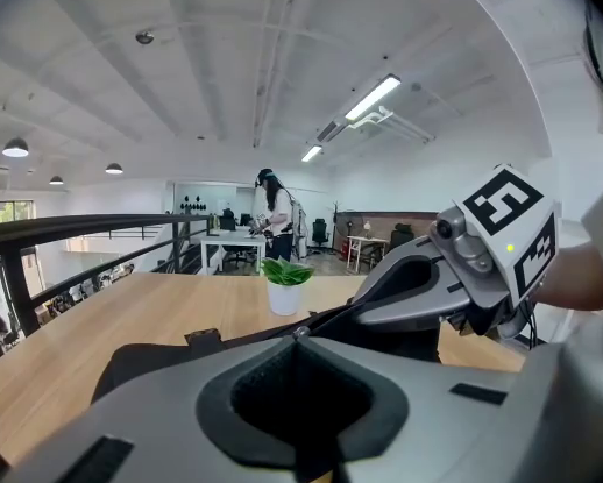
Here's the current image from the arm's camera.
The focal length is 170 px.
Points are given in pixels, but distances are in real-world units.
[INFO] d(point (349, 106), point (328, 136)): 0.7 meters
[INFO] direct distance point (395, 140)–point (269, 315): 4.4 meters
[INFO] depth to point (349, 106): 2.8 meters
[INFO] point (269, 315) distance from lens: 0.5 meters
